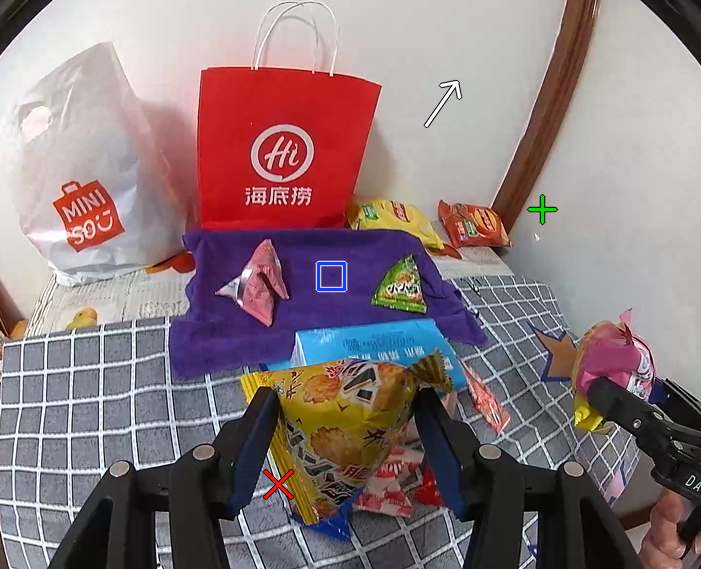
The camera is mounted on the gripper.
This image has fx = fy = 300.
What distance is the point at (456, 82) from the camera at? 463 mm.
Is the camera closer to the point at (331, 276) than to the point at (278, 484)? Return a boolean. False
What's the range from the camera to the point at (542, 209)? 618 mm.
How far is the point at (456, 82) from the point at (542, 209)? 367 mm.
